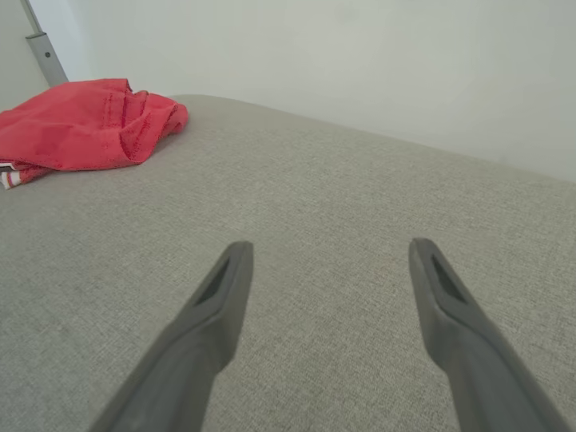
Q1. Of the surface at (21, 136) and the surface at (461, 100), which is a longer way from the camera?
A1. surface at (461, 100)

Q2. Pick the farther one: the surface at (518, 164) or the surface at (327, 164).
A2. surface at (518, 164)

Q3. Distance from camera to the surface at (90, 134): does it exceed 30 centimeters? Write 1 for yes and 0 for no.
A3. 1

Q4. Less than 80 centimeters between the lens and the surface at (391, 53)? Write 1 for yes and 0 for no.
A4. 1

